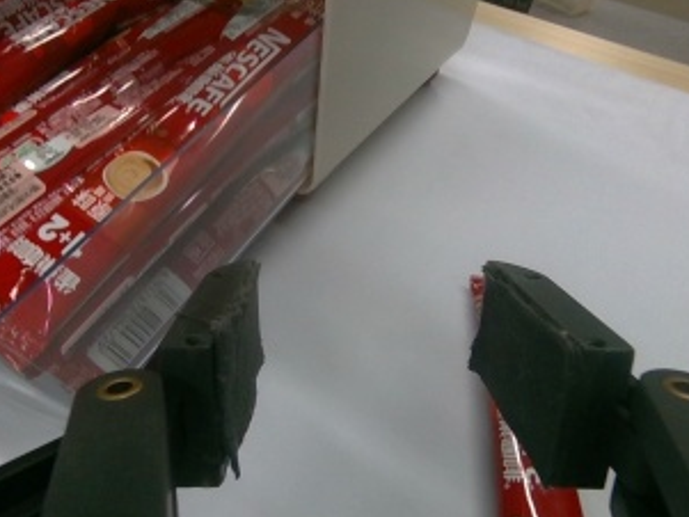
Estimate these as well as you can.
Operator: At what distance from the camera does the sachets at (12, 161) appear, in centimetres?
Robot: 13.1 cm
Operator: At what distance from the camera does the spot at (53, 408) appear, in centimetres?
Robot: 13.8 cm
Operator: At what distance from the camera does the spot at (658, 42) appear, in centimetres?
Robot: 190.4 cm
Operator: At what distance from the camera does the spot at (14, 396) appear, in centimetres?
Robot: 14.4 cm
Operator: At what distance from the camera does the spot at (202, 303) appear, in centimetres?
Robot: 8.2 cm
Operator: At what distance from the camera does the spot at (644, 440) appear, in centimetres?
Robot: 6.5 cm
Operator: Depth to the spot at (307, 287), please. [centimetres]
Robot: 18.3 cm
